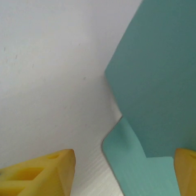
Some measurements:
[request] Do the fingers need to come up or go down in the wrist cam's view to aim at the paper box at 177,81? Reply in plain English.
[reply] Going by the hand-eye camera, the hand must shift toward the paper box at 177,81 up.
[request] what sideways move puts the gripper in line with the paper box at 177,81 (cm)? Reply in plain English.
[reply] Seen from the wrist camera, the paper box at 177,81 is offset from the fingertips by 2.7 cm to the right.
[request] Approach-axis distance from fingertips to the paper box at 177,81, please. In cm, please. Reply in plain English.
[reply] The gripper's remaining advance to be level with the paper box at 177,81 is 0.8 cm.
